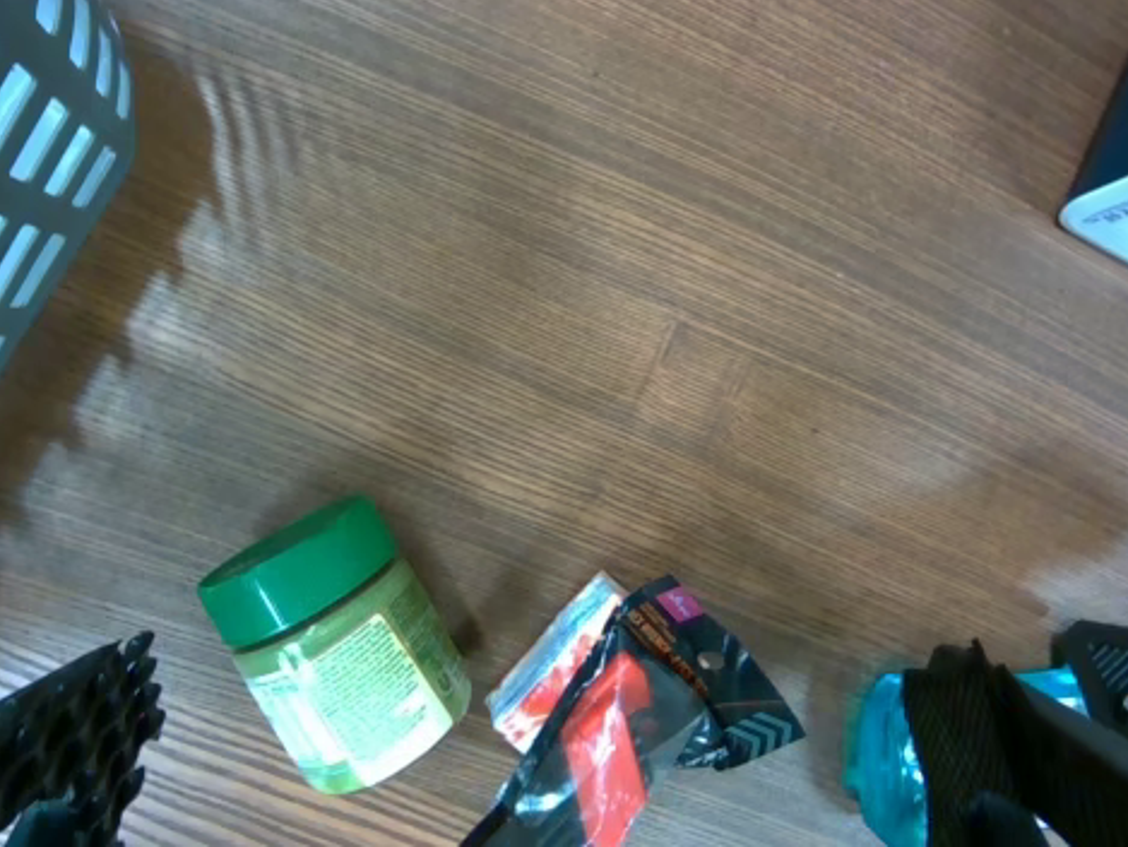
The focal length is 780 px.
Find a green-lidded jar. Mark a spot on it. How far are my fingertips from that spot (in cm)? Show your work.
Where the fingertips would meet: pixel (522, 692), depth ≈ 9.5 cm
Green-lidded jar: pixel (318, 605), depth ≈ 24.4 cm
Ahead = object depth - fingertip depth = 24.4 - 9.5 = 14.9 cm
Right of the fingertips ≈ -6.5 cm
Down from the fingertips ≈ 2.6 cm
Straight-line distance = √(ahead² + right² + down²) = √(14.9² + (-6.5)² + 2.6²) = 16.5 cm
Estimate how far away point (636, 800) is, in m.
0.270
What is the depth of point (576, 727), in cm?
28.1
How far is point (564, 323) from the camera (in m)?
0.317
